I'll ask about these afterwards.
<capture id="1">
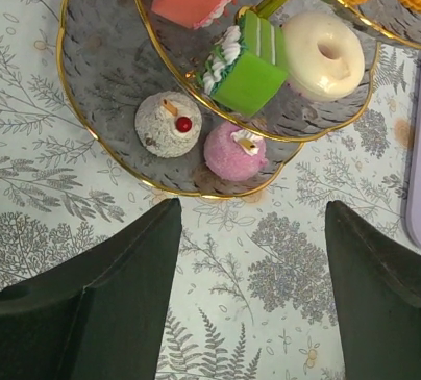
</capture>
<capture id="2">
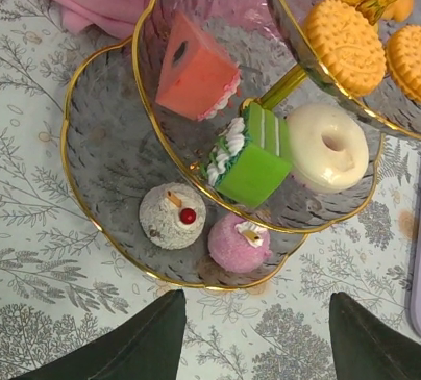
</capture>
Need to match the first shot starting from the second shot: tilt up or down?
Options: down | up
down
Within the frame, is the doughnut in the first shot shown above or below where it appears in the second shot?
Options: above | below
above
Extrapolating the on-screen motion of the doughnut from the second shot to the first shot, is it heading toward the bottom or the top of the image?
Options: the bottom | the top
the top
